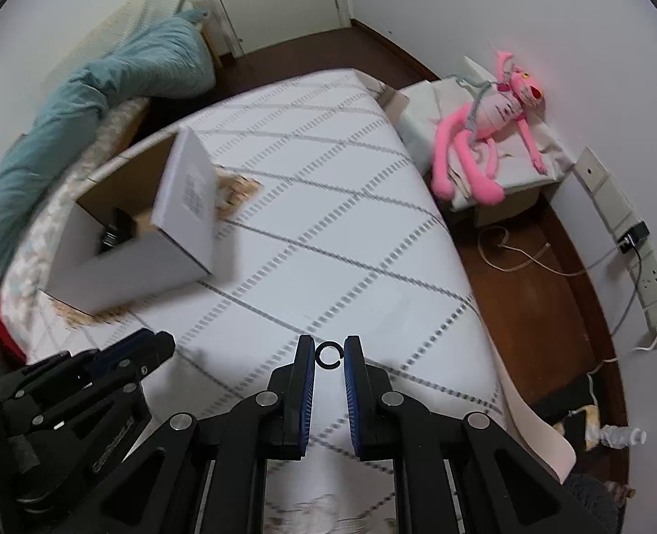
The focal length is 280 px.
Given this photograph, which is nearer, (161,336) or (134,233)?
(161,336)

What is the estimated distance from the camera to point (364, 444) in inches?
2.47

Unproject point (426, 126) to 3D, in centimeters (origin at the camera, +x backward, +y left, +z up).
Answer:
(-58.5, -23.4, 33.9)

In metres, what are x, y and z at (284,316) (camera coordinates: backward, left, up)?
(-0.182, 0.029, -0.033)

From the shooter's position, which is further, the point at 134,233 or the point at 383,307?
the point at 134,233

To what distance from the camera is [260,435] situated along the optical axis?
0.06 m

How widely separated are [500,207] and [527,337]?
0.30 m

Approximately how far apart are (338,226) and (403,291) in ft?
0.22

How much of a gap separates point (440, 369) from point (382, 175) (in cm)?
15.5

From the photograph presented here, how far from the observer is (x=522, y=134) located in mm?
497

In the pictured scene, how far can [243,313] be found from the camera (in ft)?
0.62

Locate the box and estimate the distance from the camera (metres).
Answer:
(148,254), 0.164 metres

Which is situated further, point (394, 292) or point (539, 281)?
point (539, 281)

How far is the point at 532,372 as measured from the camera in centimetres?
48.0

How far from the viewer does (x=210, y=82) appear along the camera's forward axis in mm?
1125

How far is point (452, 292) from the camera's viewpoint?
6.54 inches

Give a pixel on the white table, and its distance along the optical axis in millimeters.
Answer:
[330, 218], 210 millimeters

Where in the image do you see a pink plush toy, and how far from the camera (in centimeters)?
(490, 140), 54.1 centimeters

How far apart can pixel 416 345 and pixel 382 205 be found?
0.347 ft

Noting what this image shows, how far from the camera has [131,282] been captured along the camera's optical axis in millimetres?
186
